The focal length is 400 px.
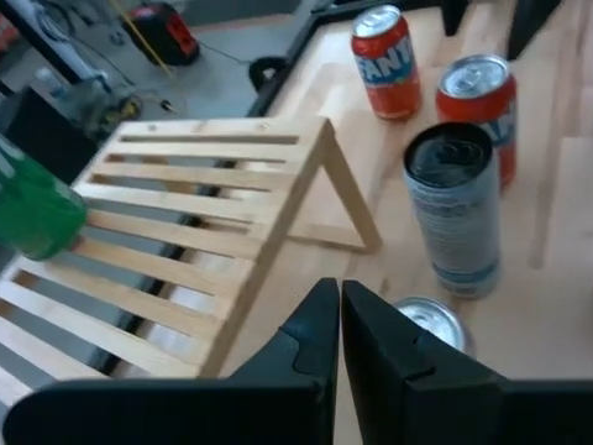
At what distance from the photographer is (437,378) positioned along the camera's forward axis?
0.057 m

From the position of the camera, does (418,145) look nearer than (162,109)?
Yes

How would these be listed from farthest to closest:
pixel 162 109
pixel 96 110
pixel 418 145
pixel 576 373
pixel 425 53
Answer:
pixel 96 110 > pixel 162 109 > pixel 425 53 > pixel 576 373 > pixel 418 145

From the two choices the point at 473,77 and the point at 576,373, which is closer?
the point at 576,373

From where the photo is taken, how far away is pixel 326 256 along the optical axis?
434 millimetres

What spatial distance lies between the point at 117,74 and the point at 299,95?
3232 mm

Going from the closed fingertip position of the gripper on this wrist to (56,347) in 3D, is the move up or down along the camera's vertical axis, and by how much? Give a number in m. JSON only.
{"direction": "down", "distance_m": 0.069}

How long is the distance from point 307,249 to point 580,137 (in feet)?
0.980

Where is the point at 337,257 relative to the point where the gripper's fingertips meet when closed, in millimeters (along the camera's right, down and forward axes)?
(32, 17, 317)

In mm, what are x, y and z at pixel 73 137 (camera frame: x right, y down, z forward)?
(-1373, -521, 2474)

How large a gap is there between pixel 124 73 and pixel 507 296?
3.601 metres

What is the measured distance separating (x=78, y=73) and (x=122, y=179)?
3344mm

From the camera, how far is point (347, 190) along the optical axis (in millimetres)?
344

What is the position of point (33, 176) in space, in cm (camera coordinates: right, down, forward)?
(-19.6, -3.5, 29.9)

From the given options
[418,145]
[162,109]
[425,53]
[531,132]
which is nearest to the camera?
[418,145]

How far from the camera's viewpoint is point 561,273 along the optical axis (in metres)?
0.325

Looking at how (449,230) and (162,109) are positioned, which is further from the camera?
(162,109)

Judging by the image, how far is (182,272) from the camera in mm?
262

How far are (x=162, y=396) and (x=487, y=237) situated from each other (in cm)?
28.4

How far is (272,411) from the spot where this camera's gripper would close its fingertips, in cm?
7.6

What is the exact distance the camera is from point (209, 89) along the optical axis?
2.587 meters

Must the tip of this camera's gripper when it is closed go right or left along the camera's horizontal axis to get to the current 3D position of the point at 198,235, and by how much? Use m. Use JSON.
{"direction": "left", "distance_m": 0.079}

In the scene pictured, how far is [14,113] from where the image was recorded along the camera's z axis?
211.0 cm

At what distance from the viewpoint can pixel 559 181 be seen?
1.222 feet

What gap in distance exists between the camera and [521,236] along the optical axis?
14.04 inches

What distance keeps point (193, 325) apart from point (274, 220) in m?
0.080

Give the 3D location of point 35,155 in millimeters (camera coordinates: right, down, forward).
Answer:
(-1382, -356, 2123)
